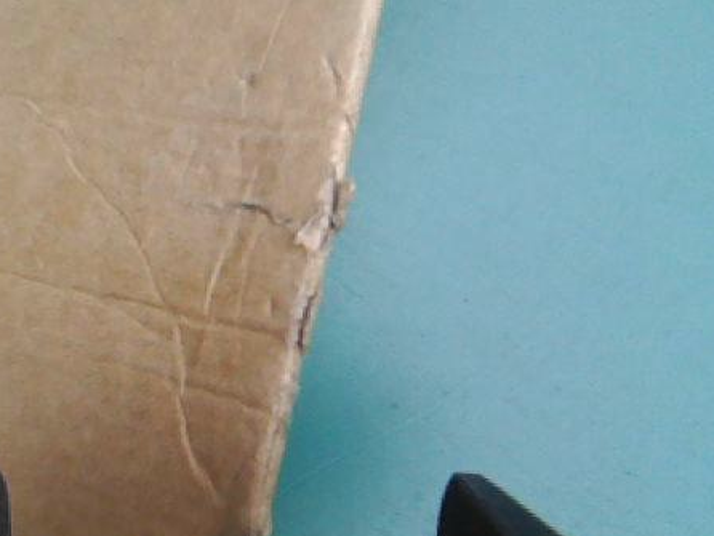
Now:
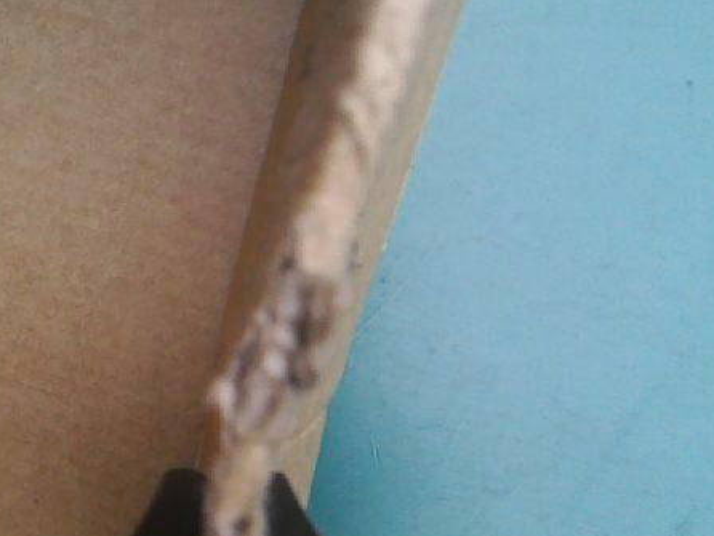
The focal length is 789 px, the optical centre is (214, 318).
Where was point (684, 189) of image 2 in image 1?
[696, 393]
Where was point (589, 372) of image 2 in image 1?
out of view
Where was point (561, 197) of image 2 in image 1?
[569, 360]
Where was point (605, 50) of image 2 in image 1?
[669, 221]
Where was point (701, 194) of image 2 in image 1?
[712, 404]
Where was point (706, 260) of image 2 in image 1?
[692, 472]
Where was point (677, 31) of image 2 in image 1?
out of view
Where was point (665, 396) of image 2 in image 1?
out of view
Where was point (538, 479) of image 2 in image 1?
out of view
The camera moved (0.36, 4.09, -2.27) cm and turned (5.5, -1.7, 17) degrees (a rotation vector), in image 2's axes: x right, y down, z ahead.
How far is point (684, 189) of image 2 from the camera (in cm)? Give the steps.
Same point in image 1: (696, 393)
Lens distortion: small
Without the rotation = (696, 393) rotated by (-5.5, 1.7, -17) degrees = (743, 319)
Shift in y = 319 − 189 = 130 px
Pixels from centre = 319 − 318 = 1 px
Depth = (focal length × move down − pixels from centre × move ahead) / shift = (789 × 4.09 − 1 × (-2.27)) / 130 = (3227.01 − (-2.27)) / 130 = 3229.28 / 130 = 24.8 cm
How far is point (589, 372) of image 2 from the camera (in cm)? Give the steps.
Same point in image 1: out of view, so can't triangulate
Estimated depth ≈ 24.8 cm
